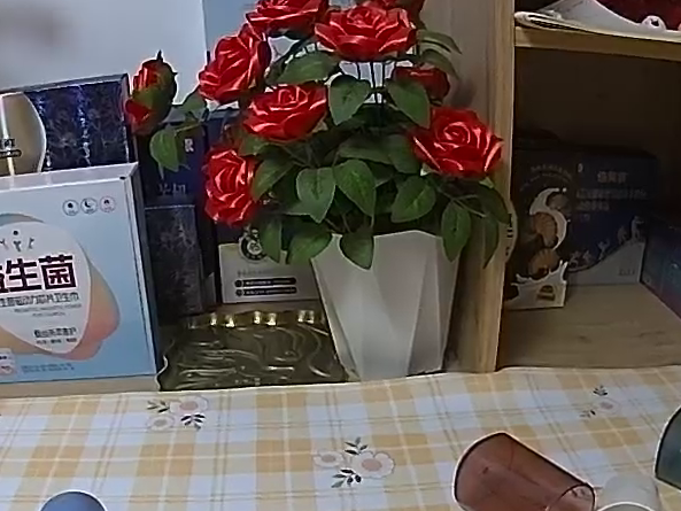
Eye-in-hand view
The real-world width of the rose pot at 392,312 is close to 13.2 cm.
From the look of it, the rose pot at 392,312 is 69.7 cm from the camera.
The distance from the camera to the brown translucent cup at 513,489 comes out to 46.5 cm.
